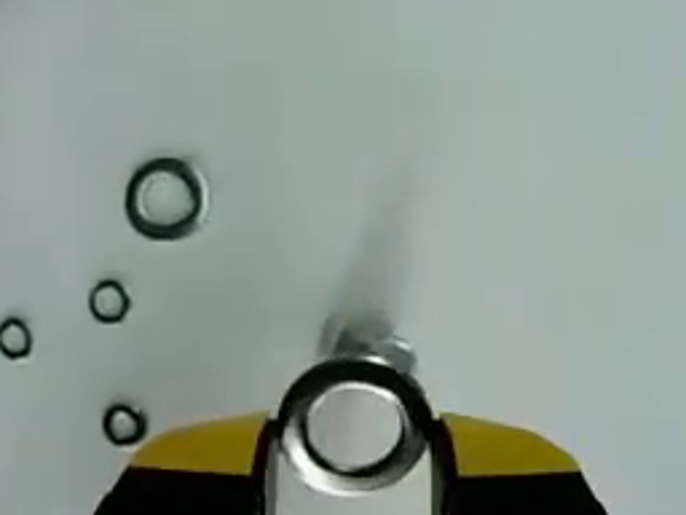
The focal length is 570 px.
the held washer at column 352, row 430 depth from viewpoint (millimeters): 234
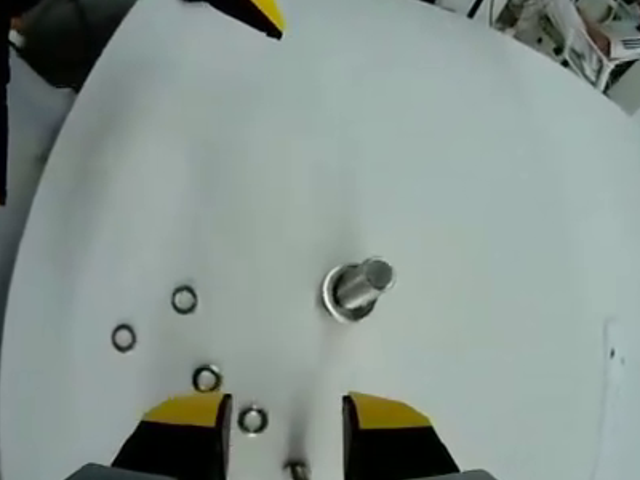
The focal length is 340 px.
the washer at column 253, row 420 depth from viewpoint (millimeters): 186
